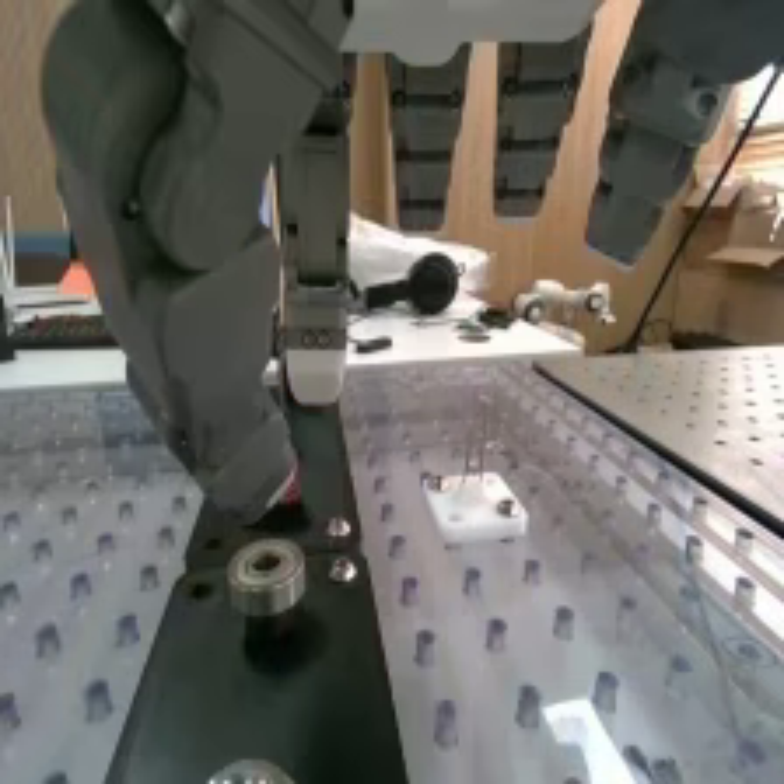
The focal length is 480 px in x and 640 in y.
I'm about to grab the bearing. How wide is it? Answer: I'd put it at 0.022m.
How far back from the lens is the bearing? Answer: Roughly 0.142m from the viewpoint.
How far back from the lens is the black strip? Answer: Looks like 0.133m.
